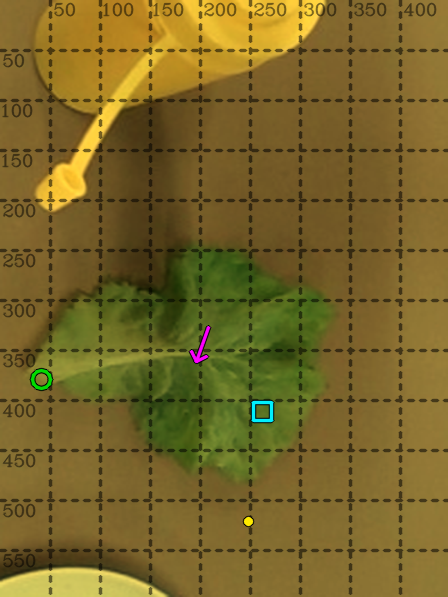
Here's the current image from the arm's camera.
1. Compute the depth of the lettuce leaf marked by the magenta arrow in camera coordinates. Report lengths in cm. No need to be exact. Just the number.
45
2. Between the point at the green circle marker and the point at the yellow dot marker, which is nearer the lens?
point at the green circle marker
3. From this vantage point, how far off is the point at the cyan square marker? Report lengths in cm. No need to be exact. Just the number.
48
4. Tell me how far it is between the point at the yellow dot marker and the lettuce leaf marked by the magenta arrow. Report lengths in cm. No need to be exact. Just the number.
10
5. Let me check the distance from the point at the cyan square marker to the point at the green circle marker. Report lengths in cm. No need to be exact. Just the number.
13
